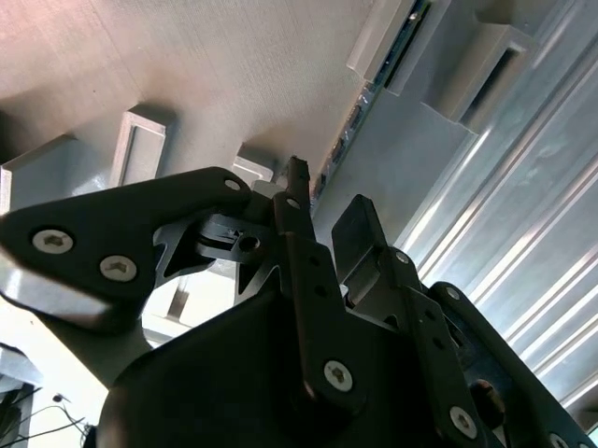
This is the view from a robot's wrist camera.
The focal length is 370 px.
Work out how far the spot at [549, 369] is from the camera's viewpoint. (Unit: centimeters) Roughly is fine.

~25 cm

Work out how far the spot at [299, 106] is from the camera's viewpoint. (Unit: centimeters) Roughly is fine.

~16 cm

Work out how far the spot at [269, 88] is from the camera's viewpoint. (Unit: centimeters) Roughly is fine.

~15 cm

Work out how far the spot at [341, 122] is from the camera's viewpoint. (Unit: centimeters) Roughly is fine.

~16 cm

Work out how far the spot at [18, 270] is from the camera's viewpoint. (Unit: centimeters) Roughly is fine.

~6 cm

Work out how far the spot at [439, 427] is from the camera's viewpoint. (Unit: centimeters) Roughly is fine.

~7 cm

